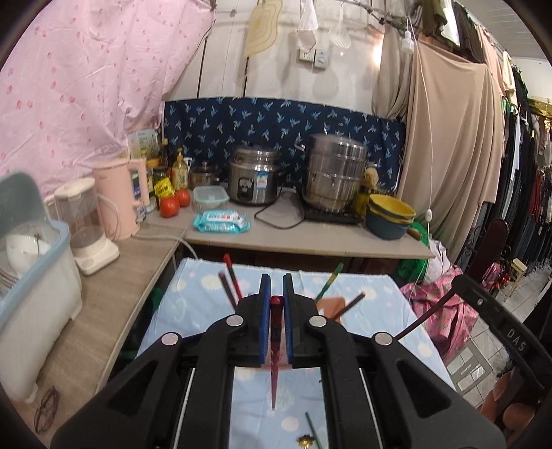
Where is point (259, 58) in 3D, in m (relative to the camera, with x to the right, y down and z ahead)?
(-0.101, -0.973, 0.964)

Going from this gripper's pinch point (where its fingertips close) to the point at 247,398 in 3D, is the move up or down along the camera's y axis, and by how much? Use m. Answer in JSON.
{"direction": "down", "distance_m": 0.268}

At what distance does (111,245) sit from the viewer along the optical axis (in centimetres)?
47.6

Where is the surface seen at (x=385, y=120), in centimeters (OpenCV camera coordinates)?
(64.7, -61.2, 102.8)

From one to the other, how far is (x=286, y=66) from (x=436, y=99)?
921 mm

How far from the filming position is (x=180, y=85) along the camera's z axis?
1.00 meters

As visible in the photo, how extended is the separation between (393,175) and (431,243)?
45.1 centimetres

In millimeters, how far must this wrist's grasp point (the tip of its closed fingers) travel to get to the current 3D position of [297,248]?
585

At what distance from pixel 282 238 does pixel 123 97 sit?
36.74 inches

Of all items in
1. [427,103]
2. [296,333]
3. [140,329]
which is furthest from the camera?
[427,103]

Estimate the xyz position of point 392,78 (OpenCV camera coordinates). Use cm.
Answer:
(69.7, -87.7, 90.8)

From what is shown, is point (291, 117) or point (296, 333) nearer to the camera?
point (296, 333)

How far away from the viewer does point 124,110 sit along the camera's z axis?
0.66 meters

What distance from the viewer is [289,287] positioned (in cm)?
10.6

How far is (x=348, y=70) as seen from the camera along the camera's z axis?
100.8cm

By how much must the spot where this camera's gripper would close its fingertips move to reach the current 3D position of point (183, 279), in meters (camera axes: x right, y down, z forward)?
(-0.248, 0.113, 0.383)

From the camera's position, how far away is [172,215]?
780 millimetres

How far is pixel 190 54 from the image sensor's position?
0.86 m

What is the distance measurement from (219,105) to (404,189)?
117.1cm

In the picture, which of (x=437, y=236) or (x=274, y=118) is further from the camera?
(x=437, y=236)

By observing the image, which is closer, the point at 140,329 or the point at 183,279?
the point at 140,329

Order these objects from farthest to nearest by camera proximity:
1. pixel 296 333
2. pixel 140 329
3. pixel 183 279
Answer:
pixel 183 279 → pixel 140 329 → pixel 296 333

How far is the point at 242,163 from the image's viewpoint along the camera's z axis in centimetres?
89.3

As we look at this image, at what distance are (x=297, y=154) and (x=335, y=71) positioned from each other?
0.60 meters

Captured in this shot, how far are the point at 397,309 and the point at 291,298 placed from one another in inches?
22.77

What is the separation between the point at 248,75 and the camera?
1.01 metres

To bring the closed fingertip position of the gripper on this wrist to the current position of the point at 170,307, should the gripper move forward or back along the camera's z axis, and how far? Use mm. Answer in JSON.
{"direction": "forward", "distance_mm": 292}
